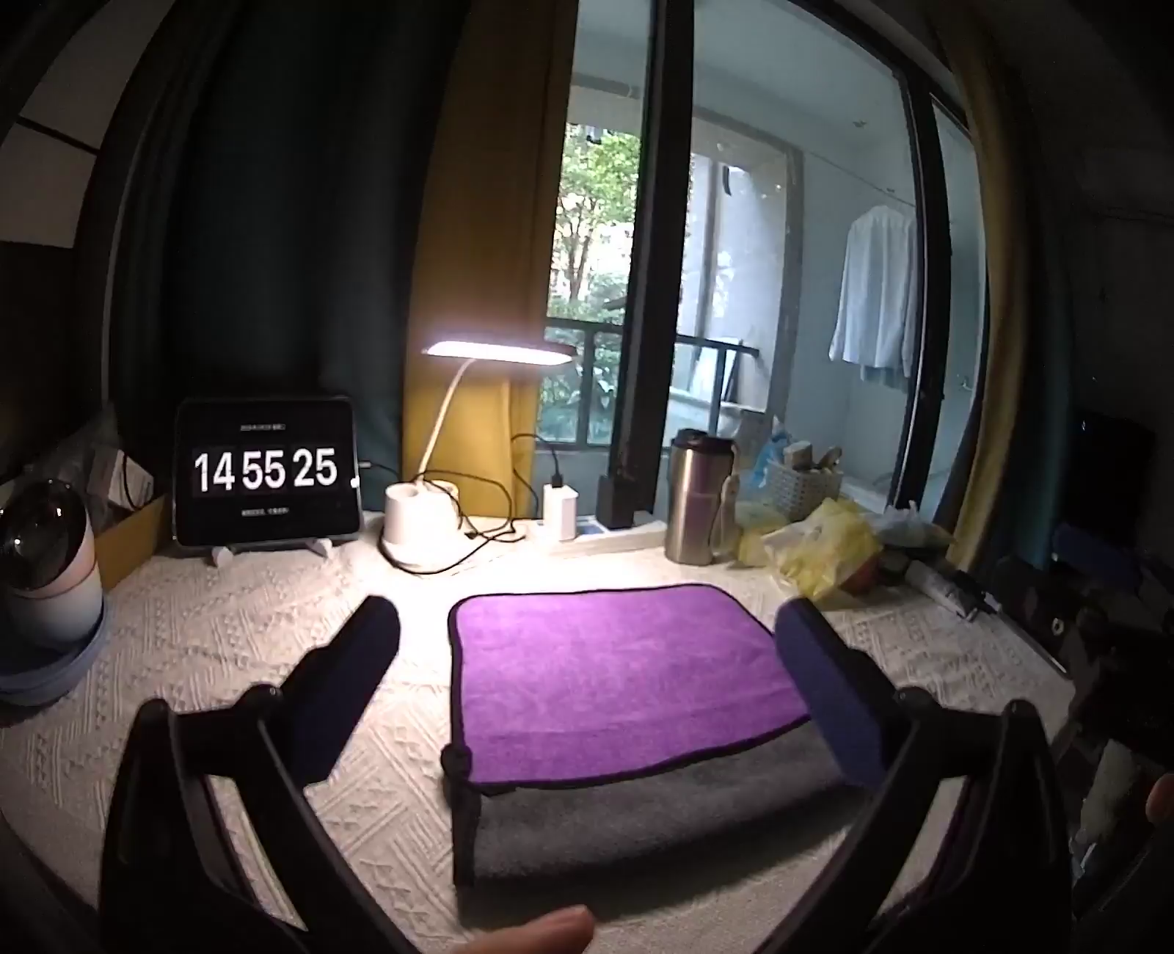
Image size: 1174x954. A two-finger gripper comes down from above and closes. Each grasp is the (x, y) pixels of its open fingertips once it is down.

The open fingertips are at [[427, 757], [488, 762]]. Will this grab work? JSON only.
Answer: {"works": true}

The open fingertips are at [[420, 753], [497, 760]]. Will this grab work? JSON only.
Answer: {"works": true}

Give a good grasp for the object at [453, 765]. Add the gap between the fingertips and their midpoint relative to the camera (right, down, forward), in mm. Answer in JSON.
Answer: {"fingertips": [[424, 757], [487, 769]], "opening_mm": 41, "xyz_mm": [-78, 177, 227]}

